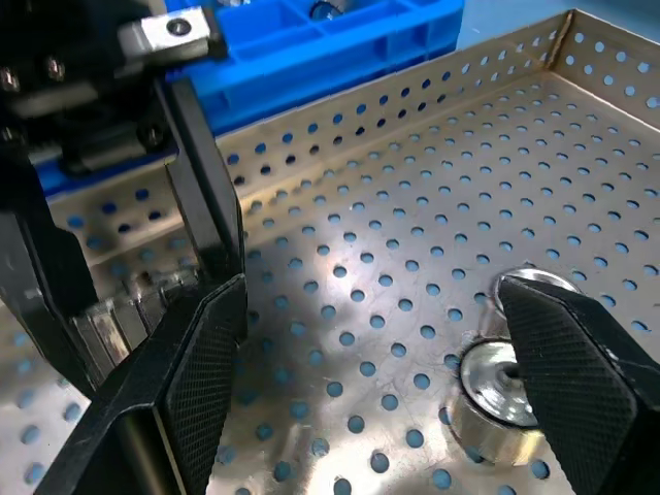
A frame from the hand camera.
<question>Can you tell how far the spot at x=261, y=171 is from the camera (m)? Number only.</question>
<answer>0.211</answer>
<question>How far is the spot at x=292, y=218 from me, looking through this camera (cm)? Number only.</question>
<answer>20.4</answer>
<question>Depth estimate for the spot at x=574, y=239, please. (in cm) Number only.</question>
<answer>19.2</answer>
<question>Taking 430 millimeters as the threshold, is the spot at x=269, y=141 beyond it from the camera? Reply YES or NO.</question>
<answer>NO</answer>
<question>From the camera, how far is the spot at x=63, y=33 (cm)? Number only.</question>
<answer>9.1</answer>
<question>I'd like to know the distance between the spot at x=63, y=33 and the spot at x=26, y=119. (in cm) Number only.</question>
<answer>2.4</answer>
